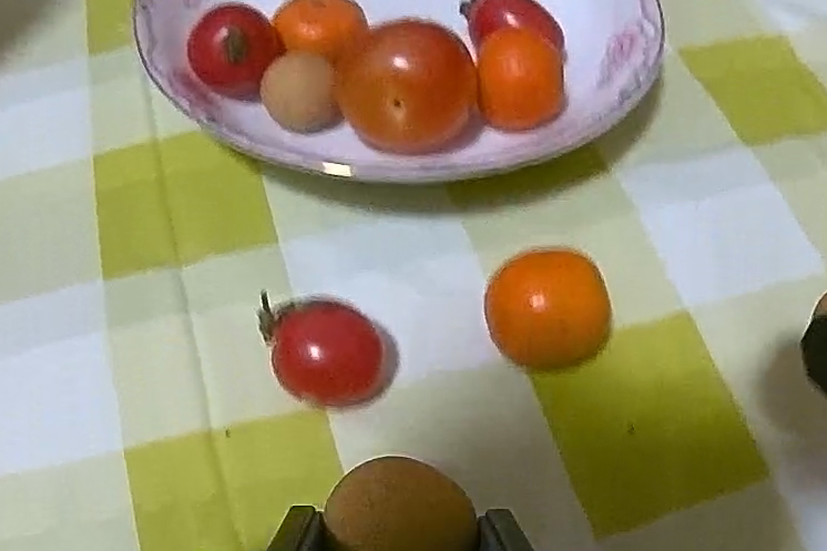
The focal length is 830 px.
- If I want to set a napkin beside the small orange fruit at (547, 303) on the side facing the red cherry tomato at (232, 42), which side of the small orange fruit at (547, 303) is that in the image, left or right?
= left
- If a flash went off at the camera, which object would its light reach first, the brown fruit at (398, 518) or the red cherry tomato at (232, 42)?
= the brown fruit
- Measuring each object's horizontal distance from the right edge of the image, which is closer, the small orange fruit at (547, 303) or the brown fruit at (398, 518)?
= the small orange fruit
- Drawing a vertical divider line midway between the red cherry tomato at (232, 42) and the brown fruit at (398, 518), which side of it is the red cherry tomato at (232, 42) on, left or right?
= left
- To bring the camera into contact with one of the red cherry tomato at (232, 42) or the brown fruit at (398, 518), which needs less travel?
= the brown fruit
